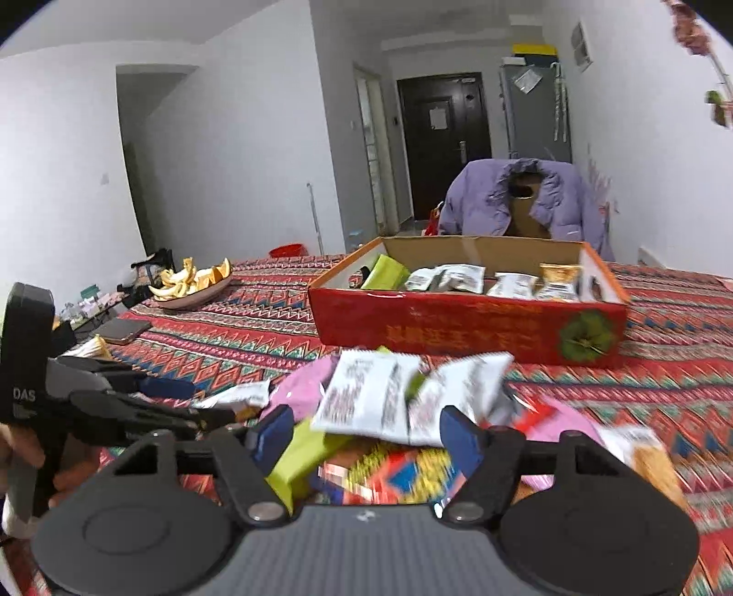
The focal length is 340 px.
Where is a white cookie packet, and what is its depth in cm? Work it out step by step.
Position in the image: (469, 383)
Edges: (408, 419), (503, 380)
Size in pixels = √((503 - 408)² + (419 - 380)²) = 103 px
Actual size ≈ 6.7 cm
Depth = focal length · actual size / size in pixels = 340 · 6.7 / 103 = 22.1 cm
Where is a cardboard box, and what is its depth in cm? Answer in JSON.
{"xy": [454, 323], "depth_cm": 31.2}
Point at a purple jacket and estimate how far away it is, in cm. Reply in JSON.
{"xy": [477, 201], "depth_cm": 111.1}
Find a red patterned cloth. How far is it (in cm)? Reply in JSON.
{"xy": [220, 356], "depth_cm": 40.1}
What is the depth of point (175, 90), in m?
2.554
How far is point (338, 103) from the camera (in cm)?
254.8
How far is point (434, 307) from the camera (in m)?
0.311
